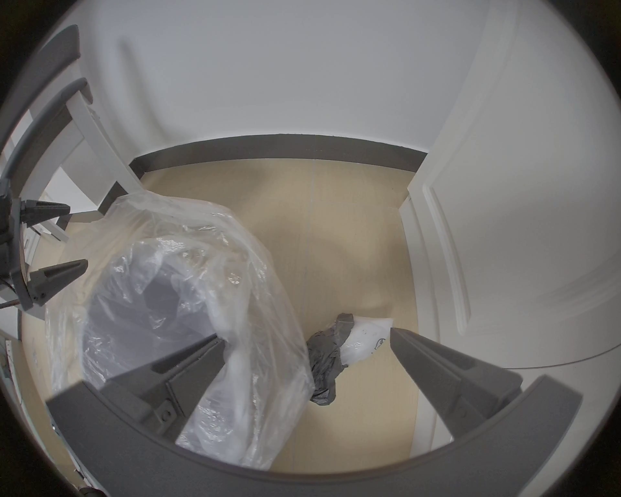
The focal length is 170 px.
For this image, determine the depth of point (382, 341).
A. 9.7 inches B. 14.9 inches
A
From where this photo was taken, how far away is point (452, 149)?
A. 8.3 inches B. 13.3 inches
A
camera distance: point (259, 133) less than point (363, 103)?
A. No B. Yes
A
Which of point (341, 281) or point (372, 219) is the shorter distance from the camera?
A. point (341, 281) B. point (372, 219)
A
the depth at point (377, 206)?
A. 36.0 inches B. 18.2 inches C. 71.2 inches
B
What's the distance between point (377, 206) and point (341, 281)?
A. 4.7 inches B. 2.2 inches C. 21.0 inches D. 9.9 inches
D
